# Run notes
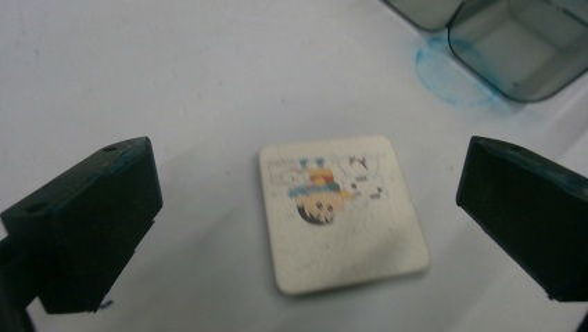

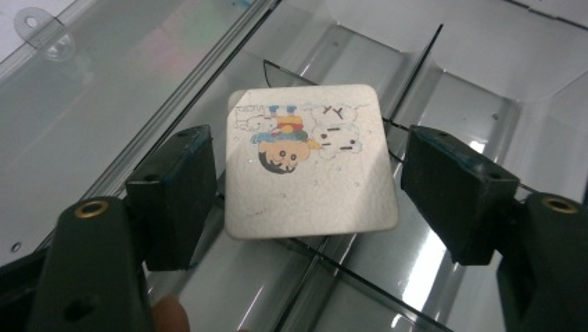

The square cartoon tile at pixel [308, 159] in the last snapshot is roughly 5.3 cm across.
